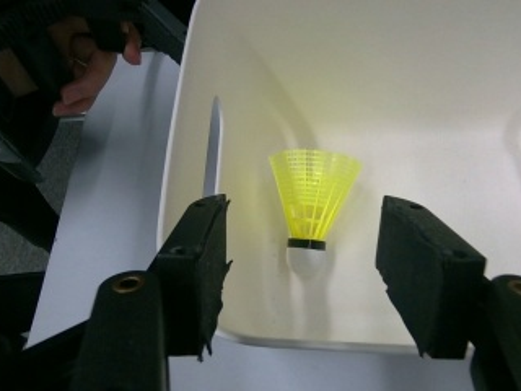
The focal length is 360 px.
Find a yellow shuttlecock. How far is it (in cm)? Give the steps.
Position in the image: (313, 202)
Endpoints: (306, 238), (316, 151)
Span in pixels = √((316 − 306)² + (238 − 151)²) = 88 px
Real span ≈ 5.8 cm
Distance = focal length × real span / span in pixels = 360 × 5.8 / 88 = 23.7 cm
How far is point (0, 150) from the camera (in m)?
0.15
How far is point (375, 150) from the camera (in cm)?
28.9
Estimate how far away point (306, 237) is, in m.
0.23
